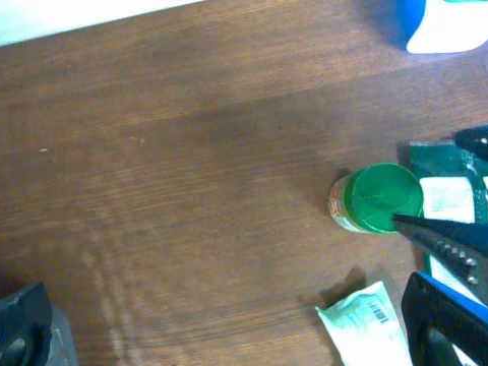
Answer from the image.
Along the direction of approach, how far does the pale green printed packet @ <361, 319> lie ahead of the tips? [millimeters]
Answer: 172 millimeters
